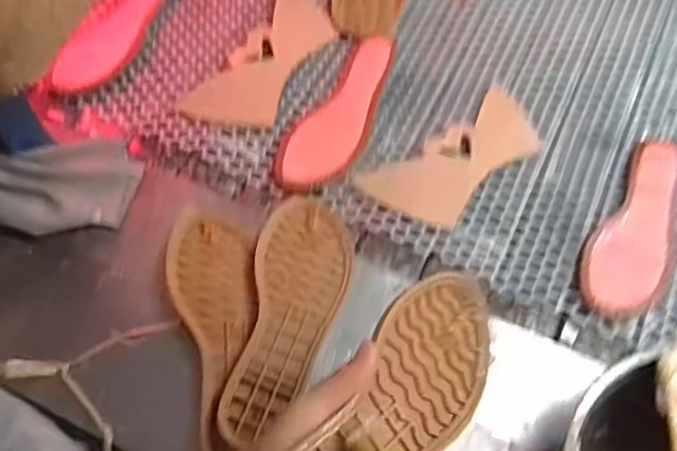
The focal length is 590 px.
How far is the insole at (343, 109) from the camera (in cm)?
63.0
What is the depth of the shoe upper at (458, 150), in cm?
61.0
